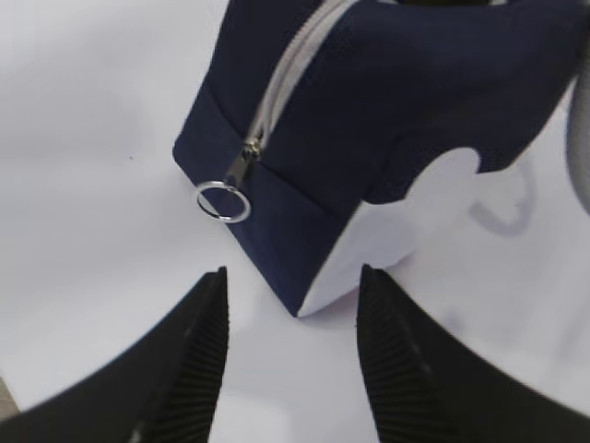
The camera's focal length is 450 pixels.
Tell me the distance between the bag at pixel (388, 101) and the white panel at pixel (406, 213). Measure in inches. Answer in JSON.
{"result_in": 2.9}
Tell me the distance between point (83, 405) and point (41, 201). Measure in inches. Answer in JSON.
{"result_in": 9.7}
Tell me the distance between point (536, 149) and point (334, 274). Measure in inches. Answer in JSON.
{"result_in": 12.8}
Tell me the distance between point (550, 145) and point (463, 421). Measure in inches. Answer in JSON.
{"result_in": 19.0}
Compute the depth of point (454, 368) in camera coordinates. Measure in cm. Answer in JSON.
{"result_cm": 7.5}
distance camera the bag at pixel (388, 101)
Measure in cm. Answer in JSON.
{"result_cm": 15.1}
